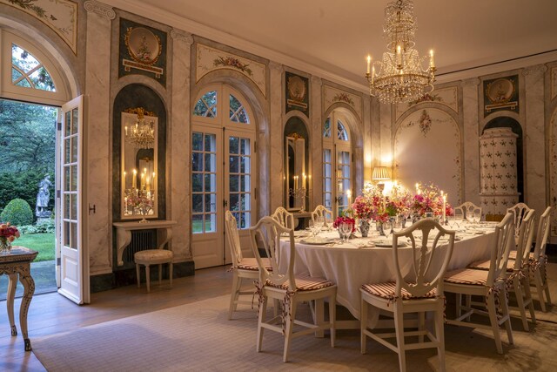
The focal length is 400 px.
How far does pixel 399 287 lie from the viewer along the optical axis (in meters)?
2.62

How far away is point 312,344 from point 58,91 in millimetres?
4091

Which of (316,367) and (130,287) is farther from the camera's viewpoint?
(130,287)

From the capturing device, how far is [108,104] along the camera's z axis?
4973mm

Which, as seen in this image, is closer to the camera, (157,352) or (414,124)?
(157,352)

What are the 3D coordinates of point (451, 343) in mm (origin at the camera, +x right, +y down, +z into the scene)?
(1361, 1241, 3162)

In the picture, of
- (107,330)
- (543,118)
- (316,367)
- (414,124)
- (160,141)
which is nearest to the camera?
(316,367)

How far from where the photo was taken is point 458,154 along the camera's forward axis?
8.64 meters

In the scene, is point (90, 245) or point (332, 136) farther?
point (332, 136)

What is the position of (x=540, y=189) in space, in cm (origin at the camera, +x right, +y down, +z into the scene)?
(496, 7, 761)

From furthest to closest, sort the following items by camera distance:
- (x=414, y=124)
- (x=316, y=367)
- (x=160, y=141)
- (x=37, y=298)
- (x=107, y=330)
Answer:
(x=414, y=124) → (x=160, y=141) → (x=37, y=298) → (x=107, y=330) → (x=316, y=367)

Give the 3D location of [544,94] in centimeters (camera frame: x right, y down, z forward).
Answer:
(500, -172, 755)

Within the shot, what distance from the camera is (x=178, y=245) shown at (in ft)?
18.7

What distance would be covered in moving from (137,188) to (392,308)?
148 inches

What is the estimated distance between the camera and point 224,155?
6.61 m

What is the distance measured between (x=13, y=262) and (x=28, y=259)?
0.10 metres

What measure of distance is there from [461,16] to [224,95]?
3813 mm

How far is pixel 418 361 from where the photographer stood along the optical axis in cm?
281

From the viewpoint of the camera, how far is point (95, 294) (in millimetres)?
4695

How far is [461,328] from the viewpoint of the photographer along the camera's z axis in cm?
350

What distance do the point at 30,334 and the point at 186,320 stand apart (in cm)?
130

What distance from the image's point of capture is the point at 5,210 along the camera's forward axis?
33.5 feet

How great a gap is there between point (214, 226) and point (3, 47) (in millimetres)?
3575
